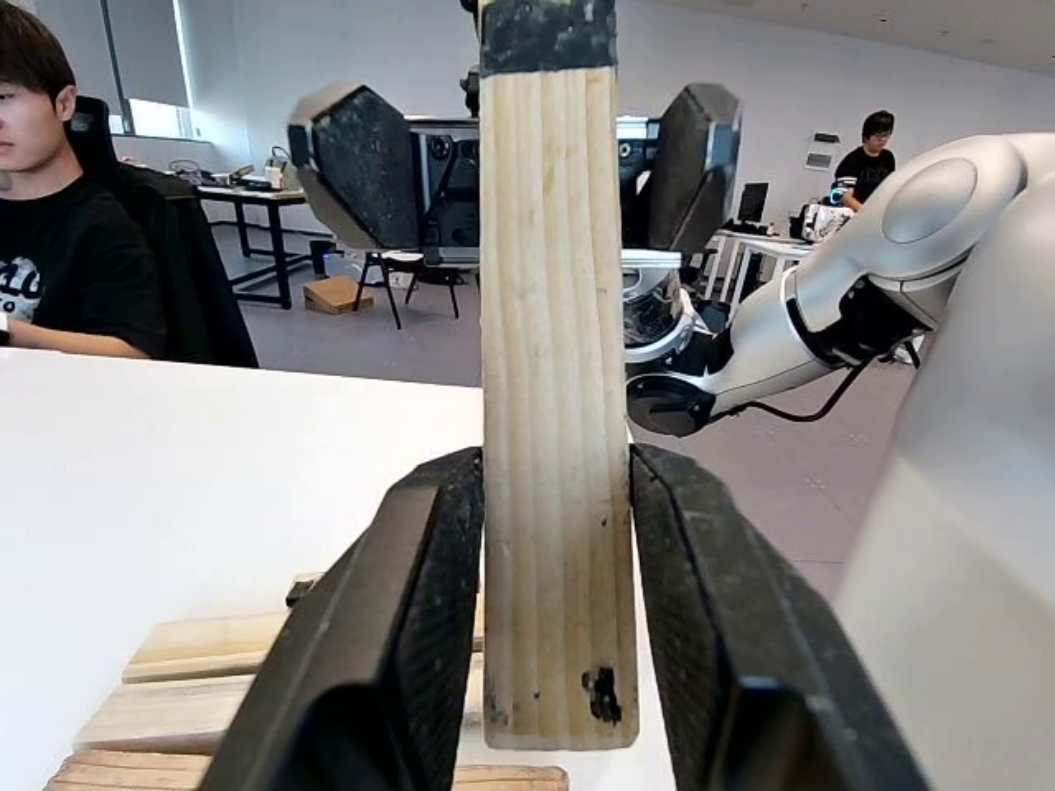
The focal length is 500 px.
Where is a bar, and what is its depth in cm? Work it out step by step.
Location: (551, 411)
Edges: (482, 375), (624, 374)
Size in pixels = sqrt((624 - 482)^2 + (375 - 374)^2) = 142 px
True size: about 2.7 cm
Distance from the camera = focal length * true size / size in pixels = 500 * 2.7 / 142 = 9.5 cm
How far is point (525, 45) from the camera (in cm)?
10.3
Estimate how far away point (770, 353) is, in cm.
34.8
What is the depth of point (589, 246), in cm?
9.7
